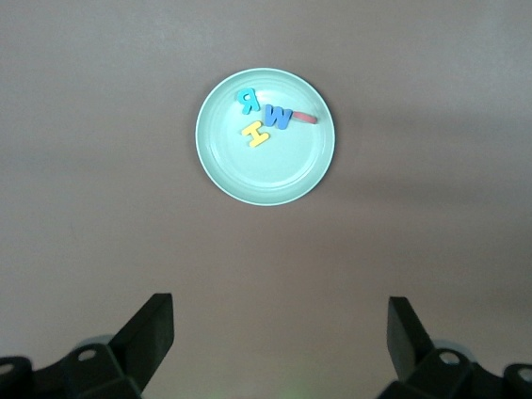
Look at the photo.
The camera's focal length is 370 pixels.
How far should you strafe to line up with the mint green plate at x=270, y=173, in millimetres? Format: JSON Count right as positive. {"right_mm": -41}
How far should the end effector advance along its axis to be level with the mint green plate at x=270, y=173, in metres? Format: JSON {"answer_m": 0.40}
